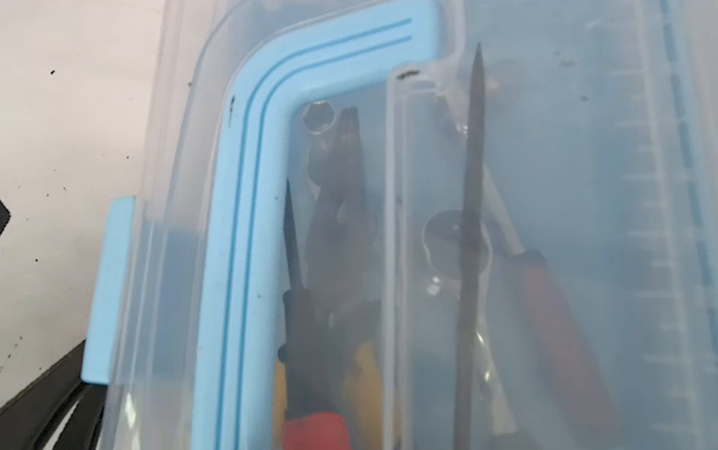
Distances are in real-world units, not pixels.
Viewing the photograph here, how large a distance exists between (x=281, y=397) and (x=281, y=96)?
0.066 m

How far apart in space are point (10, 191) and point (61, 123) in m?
0.051

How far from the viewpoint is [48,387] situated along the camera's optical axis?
0.128 meters

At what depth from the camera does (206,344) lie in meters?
0.104

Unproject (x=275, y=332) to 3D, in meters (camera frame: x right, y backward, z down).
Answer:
(-0.019, -0.108, 0.022)

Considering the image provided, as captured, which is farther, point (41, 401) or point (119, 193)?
point (119, 193)

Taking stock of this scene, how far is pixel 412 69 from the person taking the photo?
0.123 metres

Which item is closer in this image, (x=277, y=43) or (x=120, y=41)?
(x=277, y=43)

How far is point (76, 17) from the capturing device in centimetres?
30.7

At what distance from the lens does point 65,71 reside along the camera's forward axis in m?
0.296

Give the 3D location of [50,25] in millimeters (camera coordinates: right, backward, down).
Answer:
(-213, -308, -129)

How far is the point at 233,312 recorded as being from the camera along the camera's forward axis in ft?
0.346

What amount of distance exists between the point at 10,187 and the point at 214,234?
25.3cm

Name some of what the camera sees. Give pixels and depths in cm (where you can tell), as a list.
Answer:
- blue handle (343, 27): 12.5 cm
- light-blue latch (113, 291): 14.1 cm
- dark screwdriver (473, 183)

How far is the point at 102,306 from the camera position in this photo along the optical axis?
0.139 m

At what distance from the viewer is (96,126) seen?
28.1 centimetres

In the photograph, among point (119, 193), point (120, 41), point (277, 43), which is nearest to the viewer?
point (277, 43)
